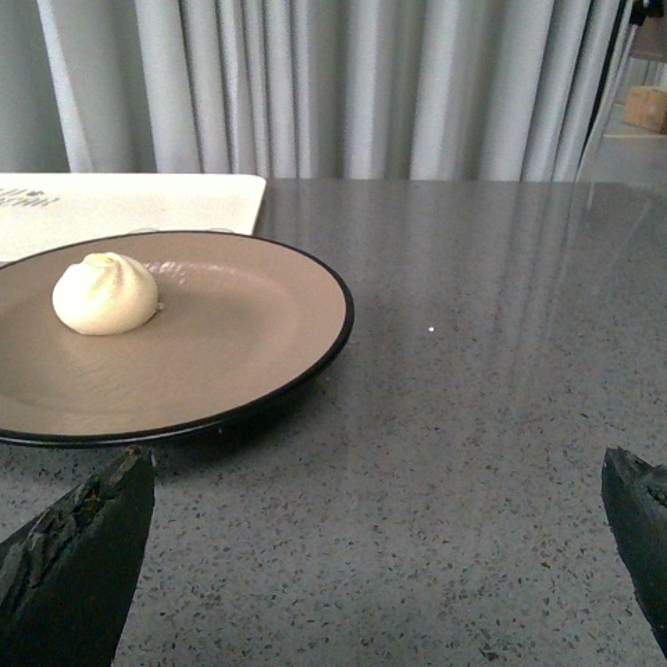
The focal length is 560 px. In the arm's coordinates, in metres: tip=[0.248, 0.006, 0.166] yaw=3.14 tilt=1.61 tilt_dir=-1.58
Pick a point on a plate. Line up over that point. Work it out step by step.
Plate: at (224, 349)
Where the gripper would land: below the image
Gap right in the image: about -0.064 m
Gap up in the image: about 0.194 m
Image right, in the arm's axes = (cos(yaw), sin(yaw)) = (cos(3.14), sin(3.14)) = (-1.000, 0.002)
Image up, in the arm's axes = (-sin(yaw), cos(yaw)) = (-0.002, -1.000)
Move = gap right * image right + gap up * image up = -0.064 * (-1.000, 0.002) + 0.194 * (-0.002, -1.000) = (0.064, -0.194) m
New position = tip + move = (0.248, 0.006) + (0.064, -0.194) = (0.312, -0.188) m
Length of the move = sqrt(0.064^2 + (-0.194)^2) = 0.204 m
Lined up before moving (within 0.02 m)? 0.204 >= 0.02, so no
